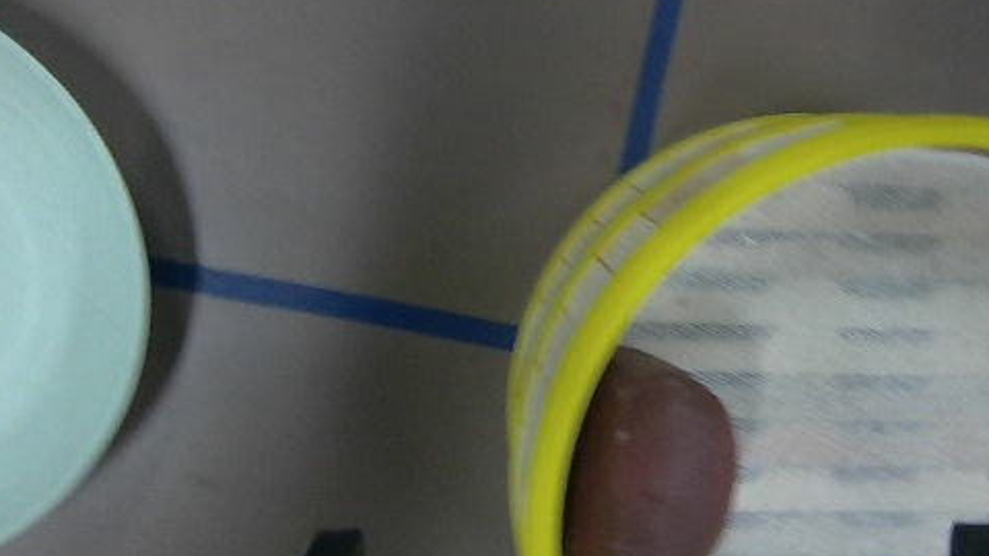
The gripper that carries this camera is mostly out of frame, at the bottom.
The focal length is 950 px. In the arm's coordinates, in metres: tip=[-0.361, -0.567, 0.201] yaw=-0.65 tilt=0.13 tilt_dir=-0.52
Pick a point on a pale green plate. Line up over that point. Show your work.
Pale green plate: at (27, 250)
Spot straight below the gripper: (583, 401)
Gap right in the picture ~ -0.182 m
Gap up in the picture ~ 0.028 m
Picture right, in the arm's axes = (cos(yaw), sin(yaw)) = (cos(-0.65), sin(-0.65)) = (0.796, -0.605)
Picture up, in the arm's axes = (-sin(yaw), cos(yaw)) = (0.605, 0.796)
Move = gap right * picture right + gap up * picture up = -0.182 * (0.796, -0.605) + 0.028 * (0.605, 0.796) = (-0.128, 0.132) m
Goal = tip + move = (-0.361, -0.567) + (-0.128, 0.132) = (-0.489, -0.435) m
Distance to move = sqrt((-0.128)**2 + 0.132**2) = 0.184 m
Already lined up (within 0.02 m)? 0.184 >= 0.02, so no
